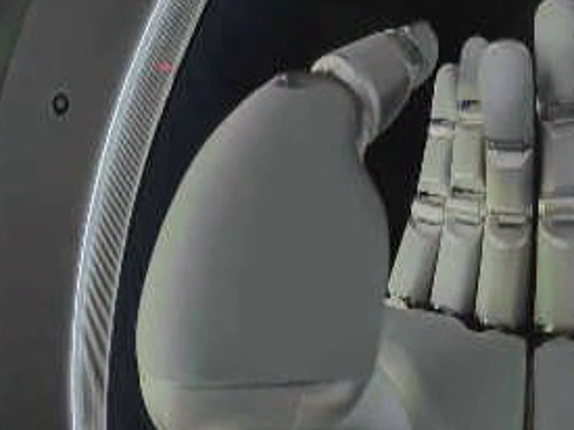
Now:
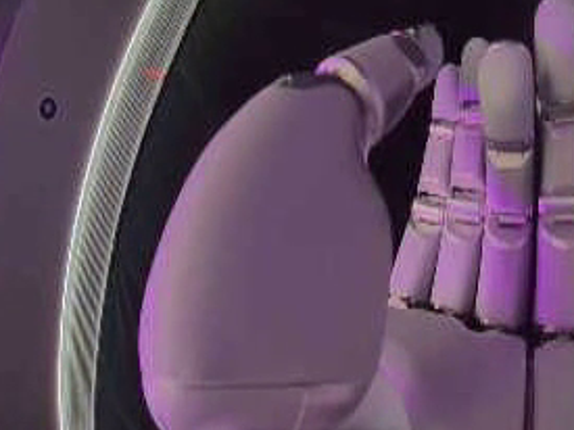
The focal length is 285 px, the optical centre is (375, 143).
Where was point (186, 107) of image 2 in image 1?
[198, 101]
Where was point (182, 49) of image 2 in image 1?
[193, 43]
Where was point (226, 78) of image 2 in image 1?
[238, 71]
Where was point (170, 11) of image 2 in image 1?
[180, 7]
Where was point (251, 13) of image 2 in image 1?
[262, 6]
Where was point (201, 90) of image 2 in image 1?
[213, 84]
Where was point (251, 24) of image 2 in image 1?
[262, 16]
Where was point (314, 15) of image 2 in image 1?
[326, 6]
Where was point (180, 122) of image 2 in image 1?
[192, 116]
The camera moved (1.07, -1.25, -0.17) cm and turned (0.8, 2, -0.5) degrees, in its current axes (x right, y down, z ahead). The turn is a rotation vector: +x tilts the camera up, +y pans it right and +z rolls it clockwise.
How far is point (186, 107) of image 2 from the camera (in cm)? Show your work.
Match in image 1: (198, 101)
Lens distortion: too large to triangulate
Depth ≈ 100.0 cm
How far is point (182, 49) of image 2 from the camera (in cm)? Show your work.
Match in image 1: (193, 43)
Lens distortion: too large to triangulate
Depth ≈ 112.1 cm
